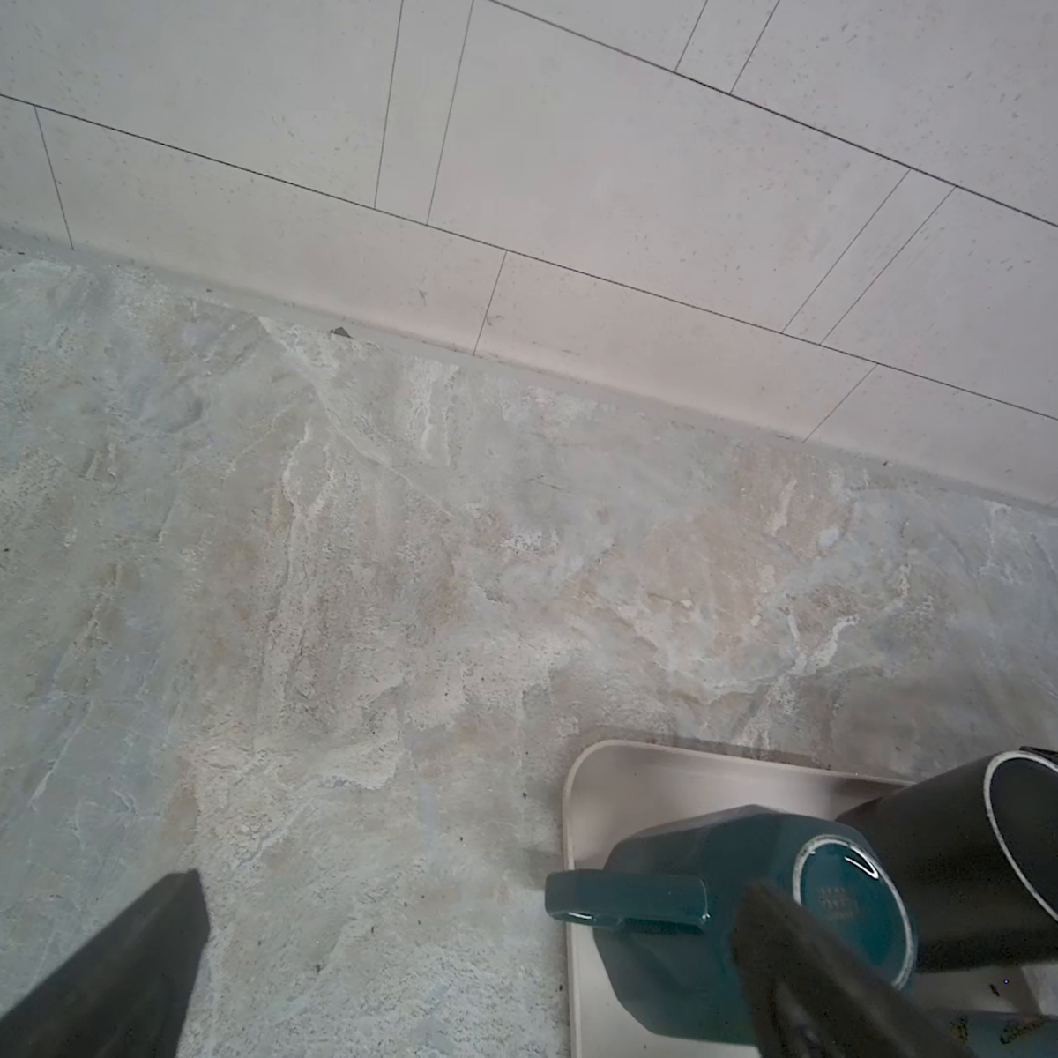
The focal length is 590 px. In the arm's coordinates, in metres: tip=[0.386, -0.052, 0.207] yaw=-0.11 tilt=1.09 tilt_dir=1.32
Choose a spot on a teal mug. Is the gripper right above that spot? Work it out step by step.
Teal mug: at (659, 905)
Spot straight below the gripper: (339, 969)
Offset right in the picture ≈ 0.112 m
Offset up in the picture ≈ 0.016 m
Picture right, in the arm's axes = (cos(yaw), sin(yaw)) = (cos(-0.11), sin(-0.11)) = (0.994, -0.110)
Picture up, in the arm's axes = (-sin(yaw), cos(yaw)) = (0.110, 0.994)
Move = offset right · picture right + offset up · picture up = 0.112 · (0.994, -0.110) + 0.016 · (0.110, 0.994) = (0.113, 0.004) m
New position = tip + move = (0.386, -0.052) + (0.113, 0.004) = (0.499, -0.048) m
Distance to move = √(0.113² + 0.004²) = 0.113 m
Lined up (within 0.02 m)? 0.113 ≥ 0.02, so no
